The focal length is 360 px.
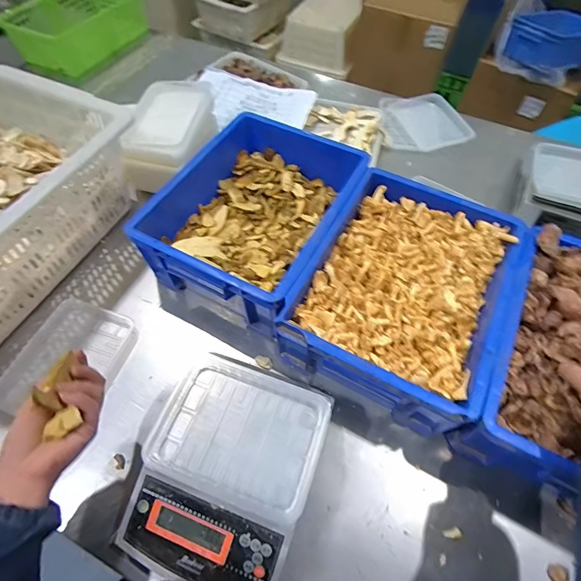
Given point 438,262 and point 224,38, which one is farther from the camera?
point 224,38

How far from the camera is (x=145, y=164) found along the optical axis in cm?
70.8

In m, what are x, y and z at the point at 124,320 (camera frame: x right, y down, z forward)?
(-0.275, 0.049, 0.601)

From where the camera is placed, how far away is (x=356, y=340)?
492 millimetres

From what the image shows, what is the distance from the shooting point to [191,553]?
0.409 meters

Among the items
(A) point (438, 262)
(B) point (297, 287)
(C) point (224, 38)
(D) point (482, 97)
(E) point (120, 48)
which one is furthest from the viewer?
(C) point (224, 38)

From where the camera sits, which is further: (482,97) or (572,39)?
(482,97)

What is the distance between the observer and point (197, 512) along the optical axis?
41.3 centimetres

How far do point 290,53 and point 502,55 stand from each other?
939 mm

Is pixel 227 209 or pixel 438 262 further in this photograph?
pixel 227 209

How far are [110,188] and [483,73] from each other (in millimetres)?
1646

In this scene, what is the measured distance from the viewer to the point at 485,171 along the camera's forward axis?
77.4 cm

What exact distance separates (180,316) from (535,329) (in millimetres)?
531

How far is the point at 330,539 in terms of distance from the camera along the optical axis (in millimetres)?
455

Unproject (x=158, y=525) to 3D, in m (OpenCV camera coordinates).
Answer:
(-0.151, 0.269, 0.415)

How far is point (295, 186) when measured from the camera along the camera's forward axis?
2.248 feet

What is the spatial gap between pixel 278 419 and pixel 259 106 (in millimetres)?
700

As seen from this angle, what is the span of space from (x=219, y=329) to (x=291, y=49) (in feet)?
5.615

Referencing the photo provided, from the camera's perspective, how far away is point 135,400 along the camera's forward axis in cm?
54.1

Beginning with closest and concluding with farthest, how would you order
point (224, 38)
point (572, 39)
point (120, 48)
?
point (120, 48), point (572, 39), point (224, 38)

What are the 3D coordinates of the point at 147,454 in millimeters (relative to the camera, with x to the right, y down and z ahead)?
(-161, 185, 408)

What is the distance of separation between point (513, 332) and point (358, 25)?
166.8 centimetres

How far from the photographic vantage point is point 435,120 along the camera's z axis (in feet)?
2.707
